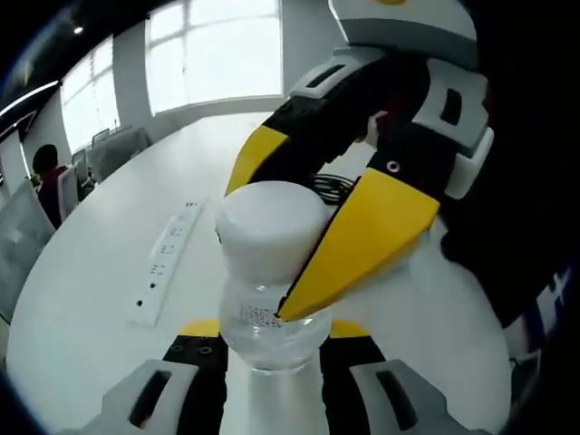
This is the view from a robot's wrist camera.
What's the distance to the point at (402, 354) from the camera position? 15.5 cm.
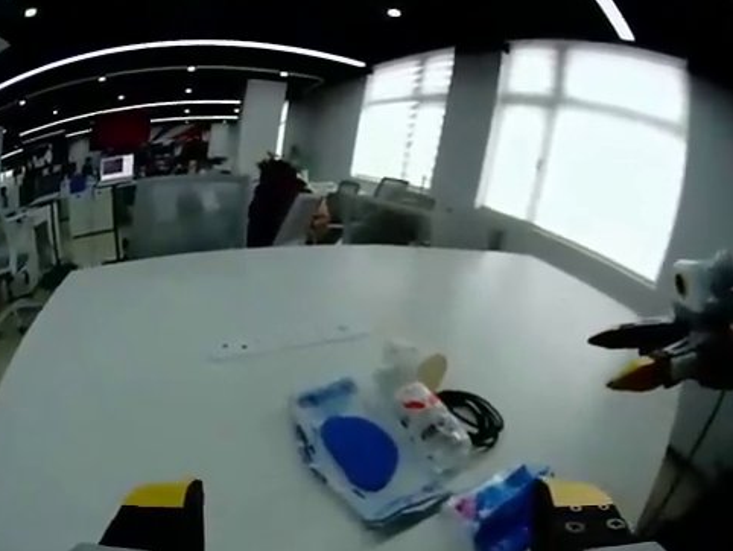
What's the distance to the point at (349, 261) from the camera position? 105.8 cm.
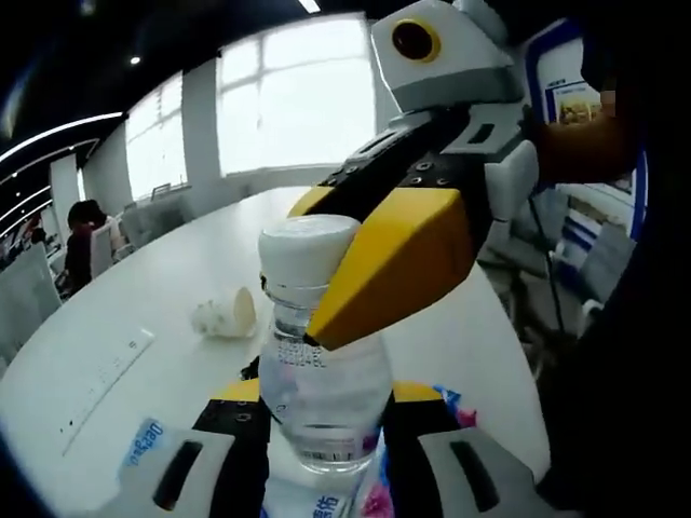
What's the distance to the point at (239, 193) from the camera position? 260.1 cm.
